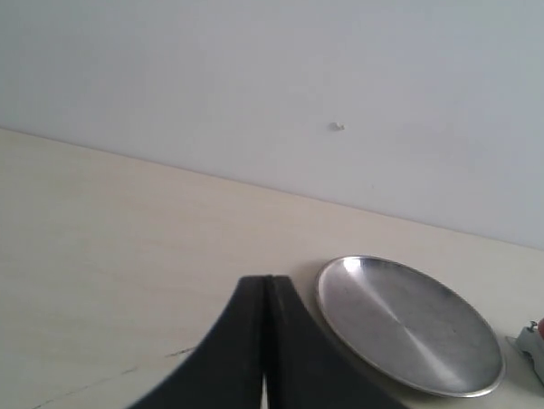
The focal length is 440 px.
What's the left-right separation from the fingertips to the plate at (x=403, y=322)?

151 mm to the right, more or less.

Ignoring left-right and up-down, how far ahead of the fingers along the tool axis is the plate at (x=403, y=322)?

About 306 mm, forward only.

